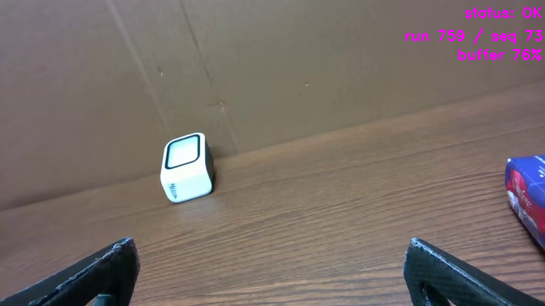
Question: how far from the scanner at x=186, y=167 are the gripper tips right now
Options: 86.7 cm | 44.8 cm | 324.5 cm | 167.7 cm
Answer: 44.8 cm

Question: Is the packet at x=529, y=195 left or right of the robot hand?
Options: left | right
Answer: right

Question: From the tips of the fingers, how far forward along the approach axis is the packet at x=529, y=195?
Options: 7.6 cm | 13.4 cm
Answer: 13.4 cm

